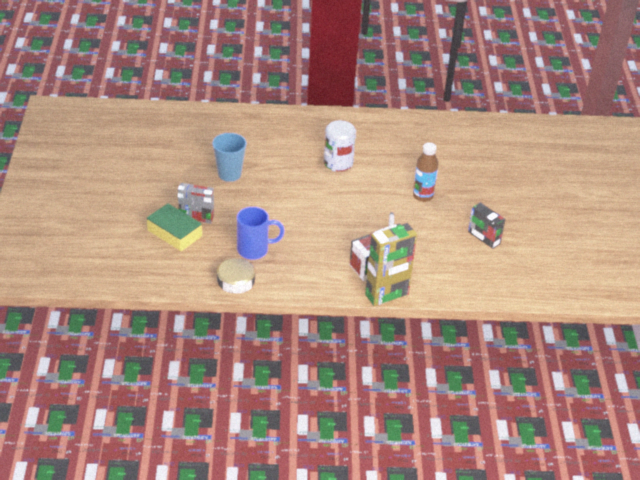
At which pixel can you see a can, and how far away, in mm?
(339, 146), 2887 mm

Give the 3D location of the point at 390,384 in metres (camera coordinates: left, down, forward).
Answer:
(-0.204, 0.418, 3.409)

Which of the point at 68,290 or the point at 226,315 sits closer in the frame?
the point at 68,290

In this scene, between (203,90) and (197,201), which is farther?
(203,90)

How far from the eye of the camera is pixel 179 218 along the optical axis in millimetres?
2726

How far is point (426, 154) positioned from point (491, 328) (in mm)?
967

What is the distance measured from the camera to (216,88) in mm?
4464

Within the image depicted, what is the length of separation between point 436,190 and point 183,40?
2083 mm

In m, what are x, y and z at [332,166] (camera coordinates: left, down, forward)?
(-0.031, -0.183, 2.933)

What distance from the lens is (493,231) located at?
2.728 m

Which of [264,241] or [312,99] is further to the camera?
[312,99]

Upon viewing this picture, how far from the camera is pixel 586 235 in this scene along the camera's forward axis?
9.224 ft

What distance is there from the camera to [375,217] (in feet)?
9.263

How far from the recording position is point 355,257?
265.5cm

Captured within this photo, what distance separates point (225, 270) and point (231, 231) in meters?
0.173

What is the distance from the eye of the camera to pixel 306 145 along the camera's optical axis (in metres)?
3.020

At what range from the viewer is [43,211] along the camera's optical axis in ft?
9.128

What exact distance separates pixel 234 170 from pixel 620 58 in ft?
5.268

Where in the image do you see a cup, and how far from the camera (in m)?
(229,155), 2.828 m
